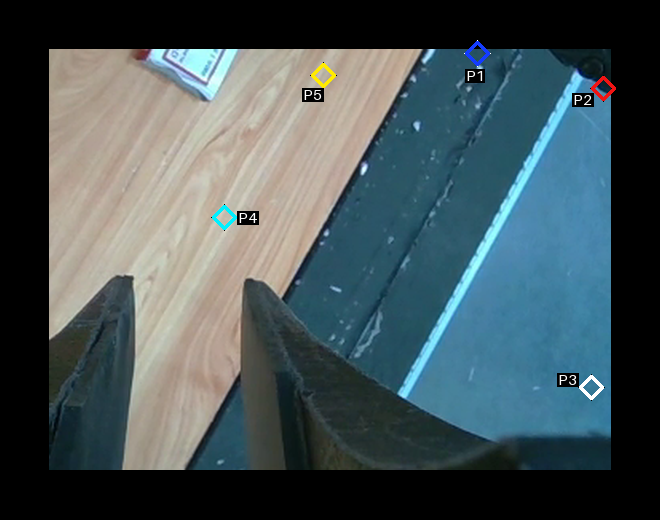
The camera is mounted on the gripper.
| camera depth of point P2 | 0.14 meters |
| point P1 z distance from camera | 0.43 meters |
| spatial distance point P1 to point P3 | 0.32 meters |
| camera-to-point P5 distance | 0.37 meters |
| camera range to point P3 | 0.62 meters |
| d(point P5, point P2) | 0.25 meters |
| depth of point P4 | 0.35 meters |
